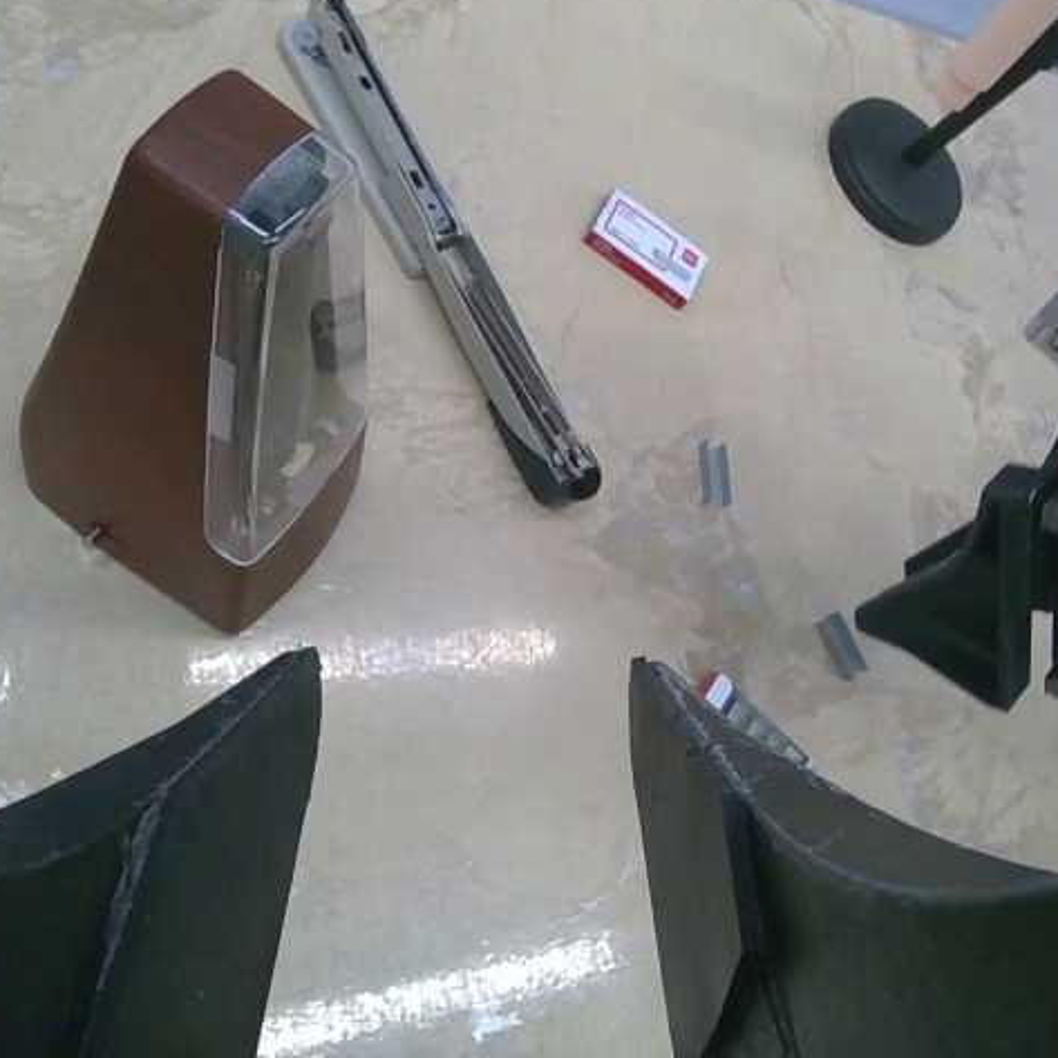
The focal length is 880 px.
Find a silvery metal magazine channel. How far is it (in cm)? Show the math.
Location: (320, 45)
Edge pixels: (405, 271), (470, 236)
Size in pixels = sqrt((470 - 405)**2 + (271 - 236)**2) = 74 px
True size ~ 3.6 cm
Distance from the camera = focal length * true size / size in pixels = 880 * 3.6 / 74 = 42.8 cm
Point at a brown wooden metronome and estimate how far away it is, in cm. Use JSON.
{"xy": [197, 410], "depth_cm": 23.0}
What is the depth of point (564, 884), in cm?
37.5
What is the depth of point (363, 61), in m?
0.43
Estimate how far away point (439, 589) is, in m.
0.39
